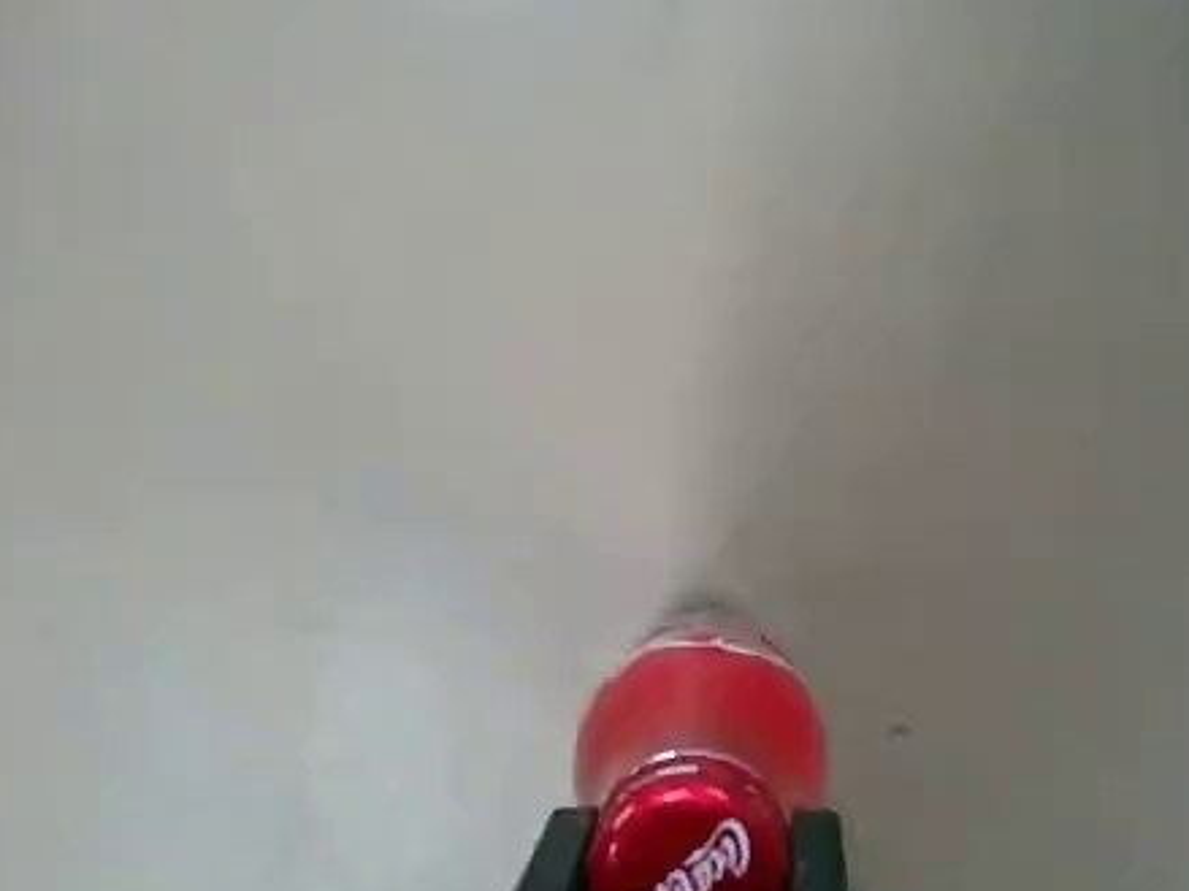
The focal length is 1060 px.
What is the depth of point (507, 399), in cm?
32.3
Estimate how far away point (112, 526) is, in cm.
32.2
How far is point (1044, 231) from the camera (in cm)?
32.3
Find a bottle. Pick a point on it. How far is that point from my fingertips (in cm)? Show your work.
Where the fingertips would meet: pixel (699, 870), depth: about 15.6 cm
Bottle: pixel (670, 865), depth: about 13.9 cm
Ahead = object depth - fingertip depth = 13.9 - 15.6 = -1.7 cm
Right of the fingertips: about -0.3 cm
Down from the fingertips: about -0.6 cm
Total distance = sqrt(ahead^2 + right^2 + down^2) = sqrt((-1.7)^2 + (-0.3)^2 + (-0.6)^2) = 1.8 cm
